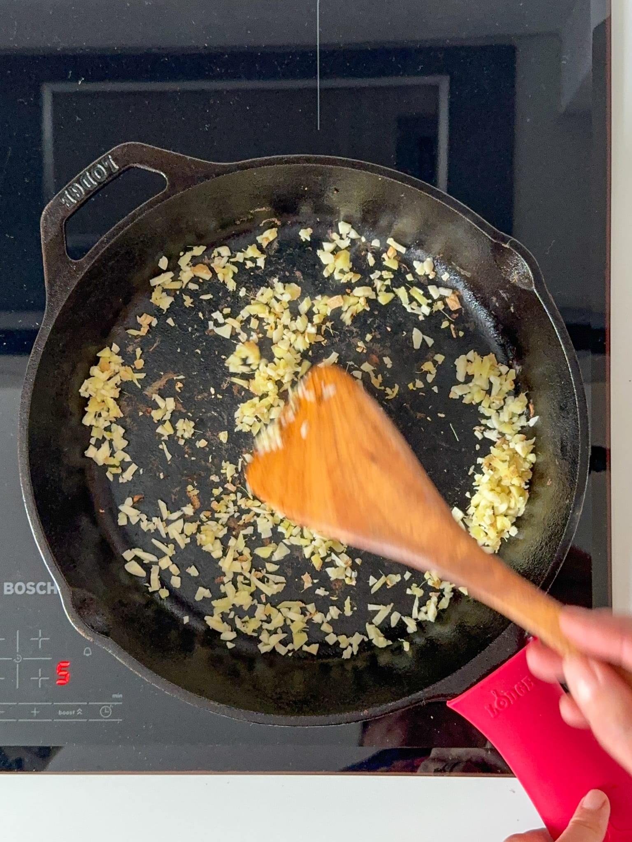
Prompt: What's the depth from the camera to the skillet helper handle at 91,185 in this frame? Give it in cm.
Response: Maybe 42.3 centimetres.

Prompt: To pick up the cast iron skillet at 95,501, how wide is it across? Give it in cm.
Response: Maybe 31.3 centimetres.

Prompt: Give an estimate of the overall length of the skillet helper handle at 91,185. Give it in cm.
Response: I'd put the skillet helper handle at 91,185 at 8.4 centimetres.

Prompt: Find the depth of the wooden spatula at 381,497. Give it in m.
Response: Close to 0.436 metres.

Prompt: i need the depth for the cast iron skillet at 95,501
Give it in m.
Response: Its depth is about 0.484 metres.

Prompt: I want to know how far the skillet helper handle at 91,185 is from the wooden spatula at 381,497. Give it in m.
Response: Around 0.214 metres.

